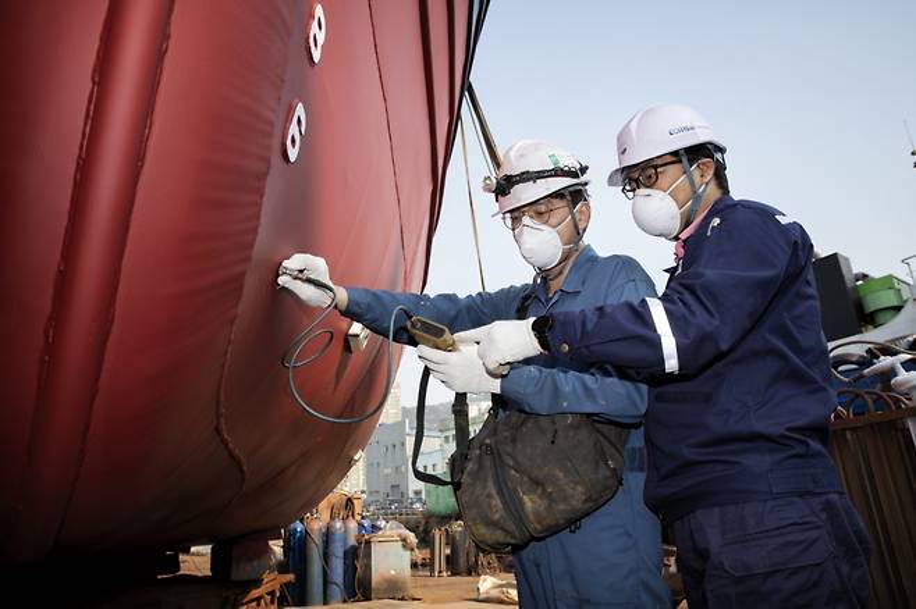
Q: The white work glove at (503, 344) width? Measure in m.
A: ~0.109 m.
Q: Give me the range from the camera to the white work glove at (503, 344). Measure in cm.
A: ~165.8 cm.
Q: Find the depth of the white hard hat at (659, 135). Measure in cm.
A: ~188.5 cm.
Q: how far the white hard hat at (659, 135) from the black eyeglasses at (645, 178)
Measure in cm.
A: ~10.6 cm.
